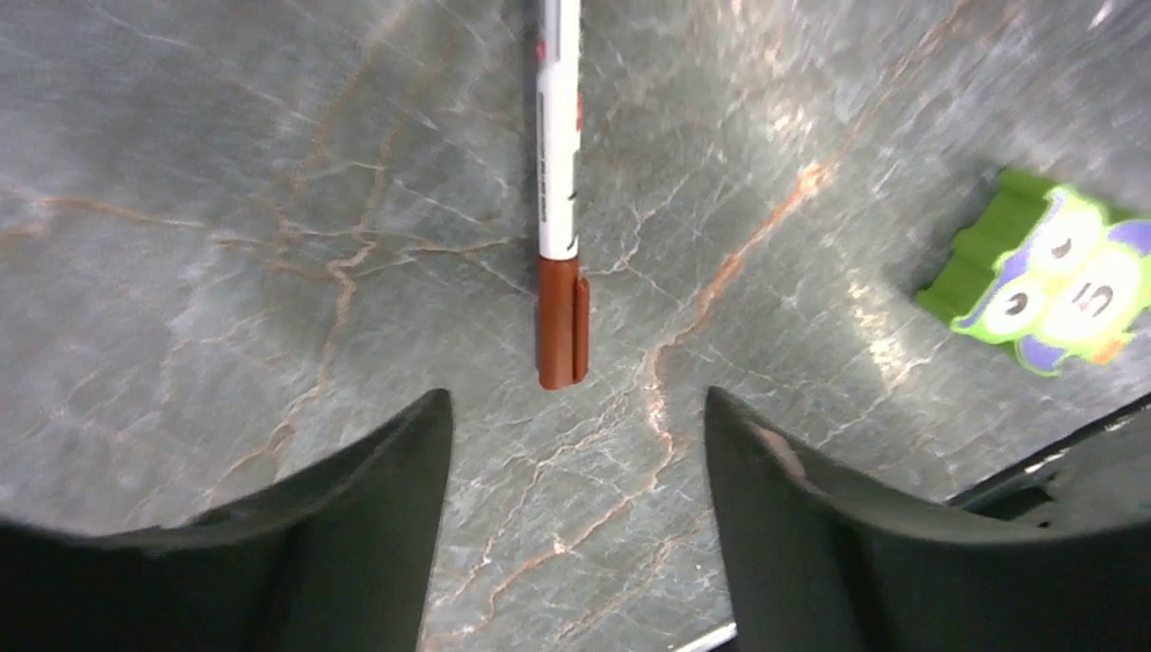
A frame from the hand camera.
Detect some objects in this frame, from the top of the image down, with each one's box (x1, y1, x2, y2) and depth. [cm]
white stick: [536, 0, 581, 261], 13.8 cm
white and brown marker: [536, 0, 590, 390], 16.0 cm
green owl toy: [916, 170, 1151, 375], 17.0 cm

